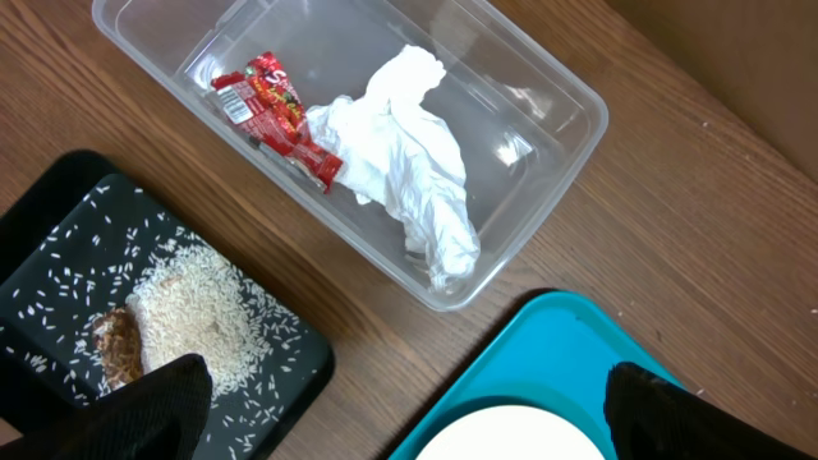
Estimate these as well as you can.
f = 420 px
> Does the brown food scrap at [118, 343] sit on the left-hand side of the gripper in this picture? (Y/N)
Y.
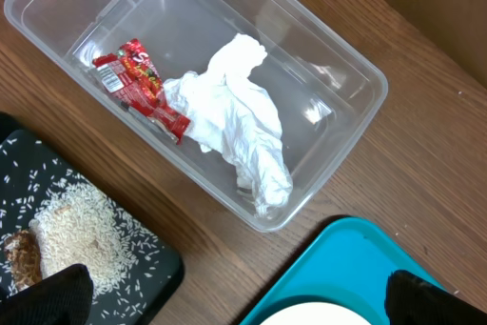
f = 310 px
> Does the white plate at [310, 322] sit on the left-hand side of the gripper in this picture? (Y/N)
N.
